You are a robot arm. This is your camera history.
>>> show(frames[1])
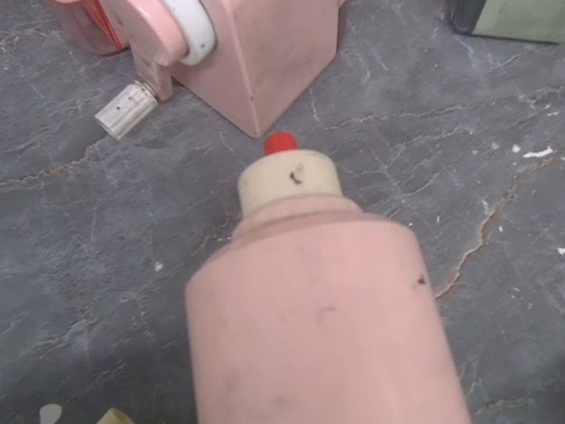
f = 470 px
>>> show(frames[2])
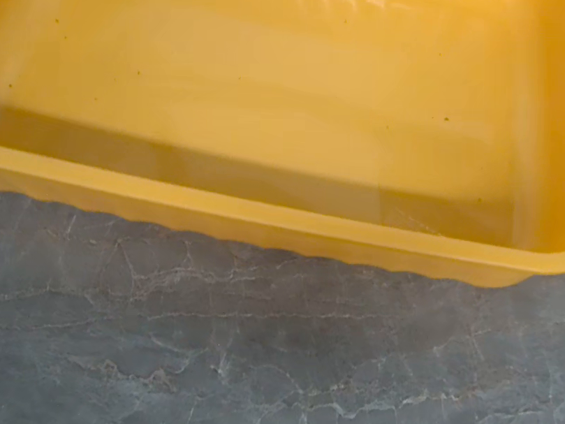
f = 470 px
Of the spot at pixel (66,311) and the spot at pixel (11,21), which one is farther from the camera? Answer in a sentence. Comparing the spot at pixel (66,311) and the spot at pixel (11,21), the more distant object is the spot at pixel (11,21).
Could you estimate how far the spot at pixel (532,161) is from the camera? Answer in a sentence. In camera coordinates, the spot at pixel (532,161) has a depth of 0.266 metres.
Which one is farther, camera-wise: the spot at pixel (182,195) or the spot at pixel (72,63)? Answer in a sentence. Seen from the camera, of the spot at pixel (182,195) and the spot at pixel (72,63) the further one is the spot at pixel (72,63).
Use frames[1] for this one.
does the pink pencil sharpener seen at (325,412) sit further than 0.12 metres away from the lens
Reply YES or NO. NO.
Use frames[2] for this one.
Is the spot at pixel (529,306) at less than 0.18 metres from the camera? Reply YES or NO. NO.
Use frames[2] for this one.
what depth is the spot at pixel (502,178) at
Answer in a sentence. From where the picture was taken, the spot at pixel (502,178) is about 0.267 metres away.
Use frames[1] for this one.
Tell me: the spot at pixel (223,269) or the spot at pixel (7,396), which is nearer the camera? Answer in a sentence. Between the spot at pixel (223,269) and the spot at pixel (7,396), the one more in the foreground is the spot at pixel (223,269).
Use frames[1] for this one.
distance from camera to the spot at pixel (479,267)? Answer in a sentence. The estimated depth of the spot at pixel (479,267) from the camera is 0.173 metres.
